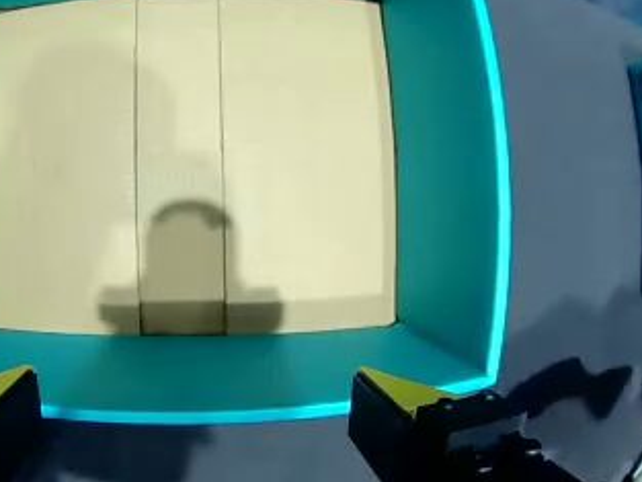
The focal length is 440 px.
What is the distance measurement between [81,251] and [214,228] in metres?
0.106

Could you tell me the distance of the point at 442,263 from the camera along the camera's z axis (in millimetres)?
299

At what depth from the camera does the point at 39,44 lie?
0.890 ft

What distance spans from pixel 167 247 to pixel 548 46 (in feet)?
1.503

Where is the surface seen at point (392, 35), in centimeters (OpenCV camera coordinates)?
(6.8, -16.9, 33.7)

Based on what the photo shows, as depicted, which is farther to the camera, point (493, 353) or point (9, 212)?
point (9, 212)

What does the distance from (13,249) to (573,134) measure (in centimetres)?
56.9

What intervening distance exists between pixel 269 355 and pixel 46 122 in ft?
0.807

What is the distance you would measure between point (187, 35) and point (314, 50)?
0.342 feet

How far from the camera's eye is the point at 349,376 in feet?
0.818

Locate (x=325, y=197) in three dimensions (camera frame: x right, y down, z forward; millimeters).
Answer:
(4, -34, 345)

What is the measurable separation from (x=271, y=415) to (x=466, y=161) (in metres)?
0.187

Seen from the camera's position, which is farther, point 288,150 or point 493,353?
point 288,150

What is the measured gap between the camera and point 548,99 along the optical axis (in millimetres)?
415

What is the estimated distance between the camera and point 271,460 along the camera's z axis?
352 millimetres

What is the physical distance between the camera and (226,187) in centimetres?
32.3

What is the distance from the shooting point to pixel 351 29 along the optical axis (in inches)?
13.46

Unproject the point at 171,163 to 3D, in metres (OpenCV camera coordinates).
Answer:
(-0.112, -0.059, 0.310)

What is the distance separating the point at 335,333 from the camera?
34.0 cm

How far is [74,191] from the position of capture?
290 mm

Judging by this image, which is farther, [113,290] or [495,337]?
[113,290]
